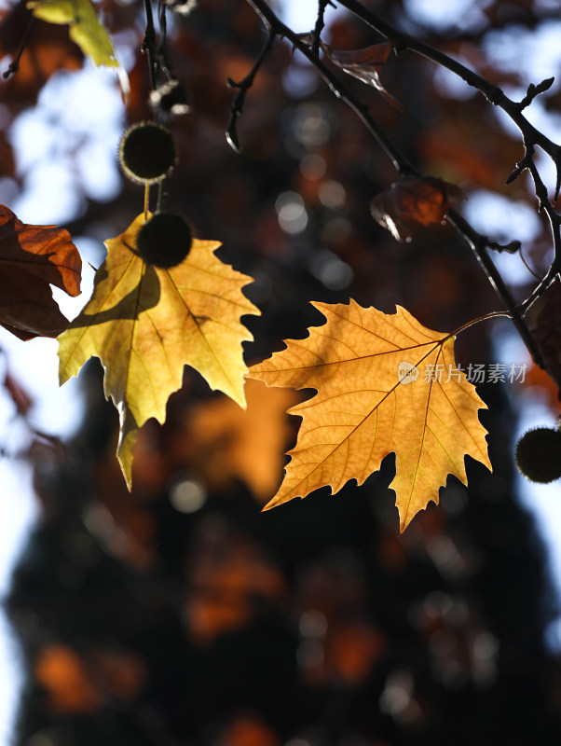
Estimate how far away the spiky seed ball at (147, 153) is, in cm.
157.6
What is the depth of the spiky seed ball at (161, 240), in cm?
157.1
